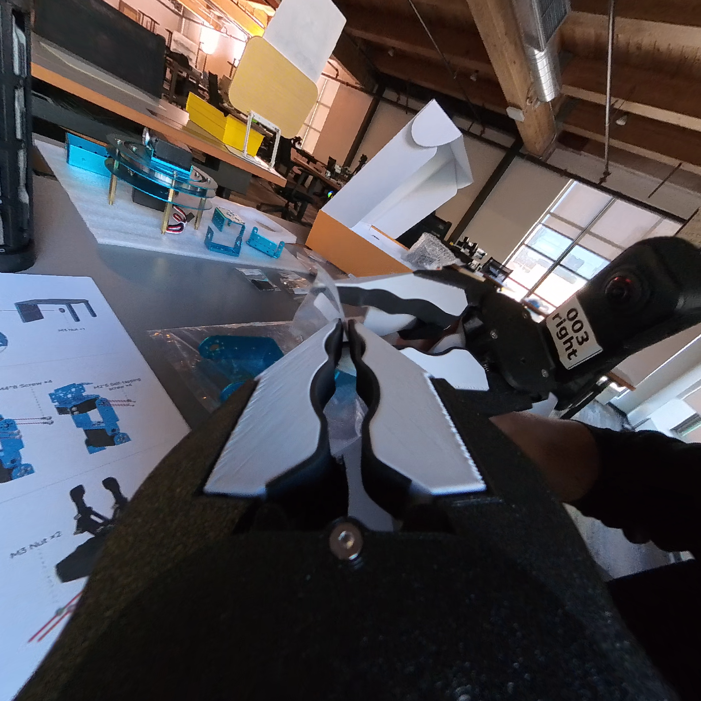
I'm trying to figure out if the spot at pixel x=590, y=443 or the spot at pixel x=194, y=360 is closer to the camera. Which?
The spot at pixel x=194, y=360 sits closer.
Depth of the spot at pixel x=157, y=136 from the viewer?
Close to 348 millimetres.
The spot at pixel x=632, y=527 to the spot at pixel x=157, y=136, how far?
695 millimetres
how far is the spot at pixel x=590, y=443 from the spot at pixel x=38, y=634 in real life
Best guess: 465 millimetres.
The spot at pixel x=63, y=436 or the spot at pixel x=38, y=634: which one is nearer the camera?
It's the spot at pixel x=38, y=634.
